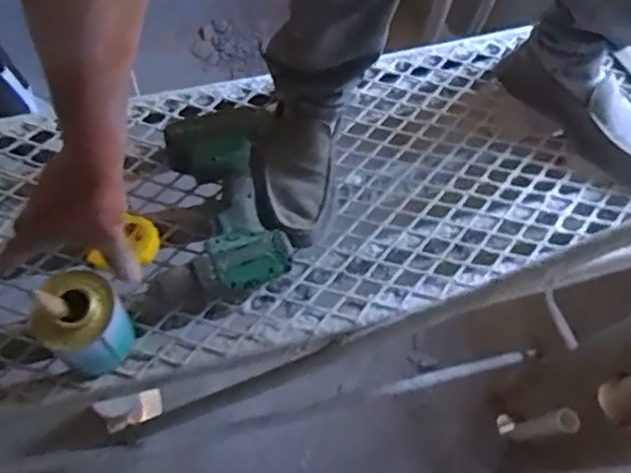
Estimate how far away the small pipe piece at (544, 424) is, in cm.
155.7
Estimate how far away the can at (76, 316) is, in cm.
61.6
